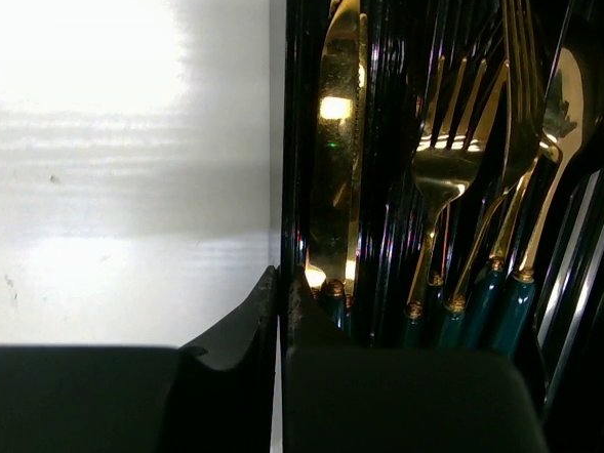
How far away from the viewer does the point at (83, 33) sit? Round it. approx. 0.13 m
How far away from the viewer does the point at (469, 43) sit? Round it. approx. 0.13 m
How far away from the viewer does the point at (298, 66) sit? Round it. approx. 0.14 m
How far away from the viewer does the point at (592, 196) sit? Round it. approx. 0.15 m
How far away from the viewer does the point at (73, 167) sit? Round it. approx. 0.15 m
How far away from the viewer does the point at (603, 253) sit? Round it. approx. 0.17 m
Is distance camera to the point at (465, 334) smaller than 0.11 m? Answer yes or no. no
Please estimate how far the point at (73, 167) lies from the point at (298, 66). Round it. approx. 0.09 m
